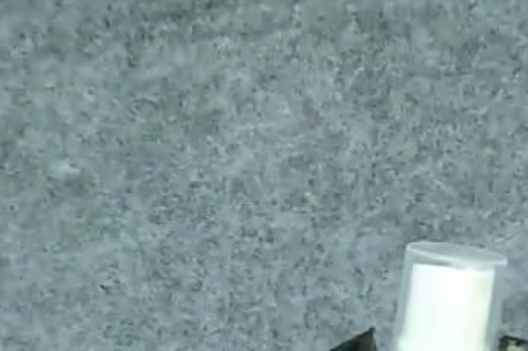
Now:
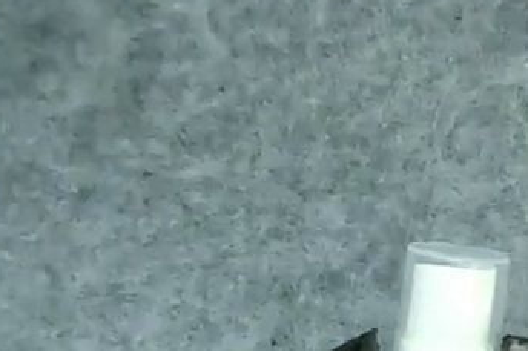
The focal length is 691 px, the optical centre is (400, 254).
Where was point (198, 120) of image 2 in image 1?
out of view
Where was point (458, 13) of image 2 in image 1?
out of view
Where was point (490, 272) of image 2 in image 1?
moved
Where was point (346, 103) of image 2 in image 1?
out of view
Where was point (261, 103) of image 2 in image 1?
out of view
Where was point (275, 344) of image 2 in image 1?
out of view
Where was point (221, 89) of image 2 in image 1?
out of view
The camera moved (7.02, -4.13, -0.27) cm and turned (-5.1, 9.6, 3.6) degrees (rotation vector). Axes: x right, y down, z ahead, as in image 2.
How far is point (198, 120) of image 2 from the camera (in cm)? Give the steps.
In image 1: out of view, so can't triangulate
Estimated depth ≈ 14.3 cm
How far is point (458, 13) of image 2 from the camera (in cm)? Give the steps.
In image 1: out of view, so can't triangulate
Estimated depth ≈ 13.4 cm
